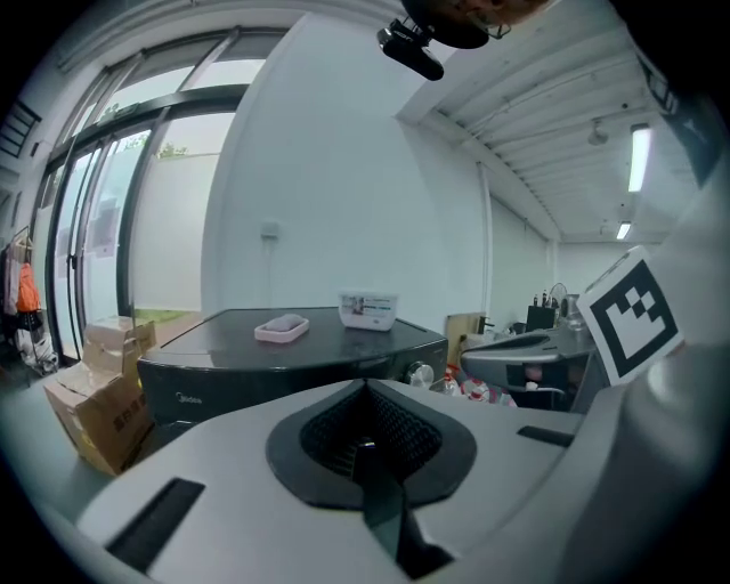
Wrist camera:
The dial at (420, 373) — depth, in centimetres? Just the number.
29.6
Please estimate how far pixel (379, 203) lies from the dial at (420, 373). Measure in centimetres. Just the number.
110.6
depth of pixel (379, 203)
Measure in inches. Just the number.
43.3
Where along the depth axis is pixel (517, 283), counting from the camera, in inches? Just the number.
89.5
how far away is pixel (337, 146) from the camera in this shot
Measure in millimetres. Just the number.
954
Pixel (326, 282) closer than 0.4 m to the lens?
Nope.
